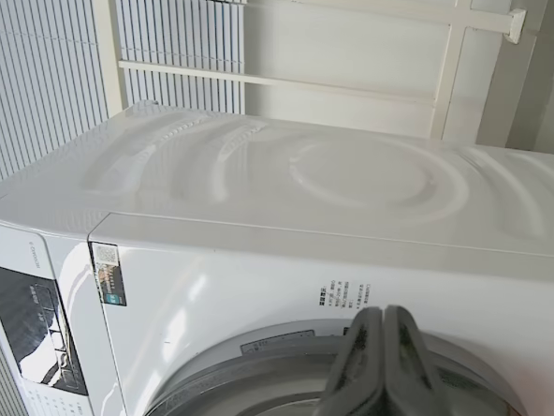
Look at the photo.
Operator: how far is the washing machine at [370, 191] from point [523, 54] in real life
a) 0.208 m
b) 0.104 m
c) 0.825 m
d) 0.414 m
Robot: c
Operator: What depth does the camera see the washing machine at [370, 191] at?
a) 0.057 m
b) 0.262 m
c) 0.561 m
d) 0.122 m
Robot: c
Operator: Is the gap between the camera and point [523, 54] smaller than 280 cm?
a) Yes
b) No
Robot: a
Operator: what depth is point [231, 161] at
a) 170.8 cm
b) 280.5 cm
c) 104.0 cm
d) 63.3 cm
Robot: d
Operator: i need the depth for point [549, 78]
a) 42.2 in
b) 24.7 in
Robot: a
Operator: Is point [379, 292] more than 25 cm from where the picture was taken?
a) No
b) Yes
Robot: b
